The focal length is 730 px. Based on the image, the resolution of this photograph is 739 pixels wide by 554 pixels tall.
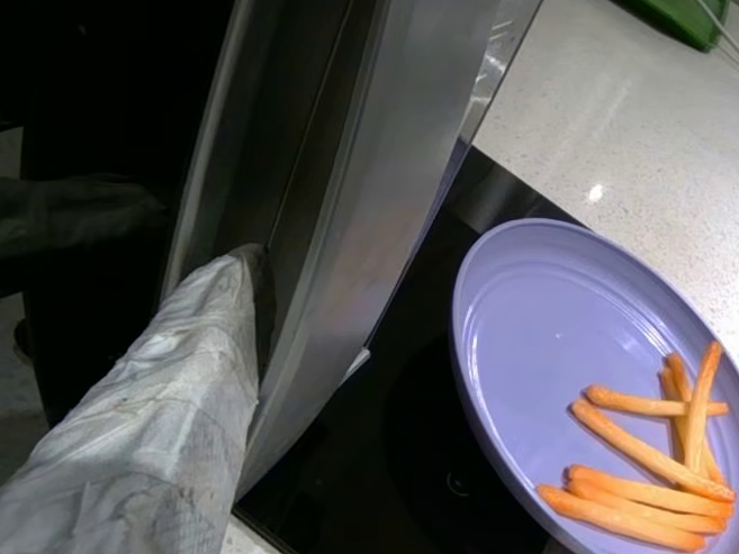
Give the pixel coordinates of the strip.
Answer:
[643, 453]

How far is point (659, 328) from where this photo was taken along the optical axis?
398 mm

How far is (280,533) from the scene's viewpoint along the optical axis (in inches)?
10.03

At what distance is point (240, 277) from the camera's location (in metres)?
0.12

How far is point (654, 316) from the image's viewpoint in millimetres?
401

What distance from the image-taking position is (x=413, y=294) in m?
0.36
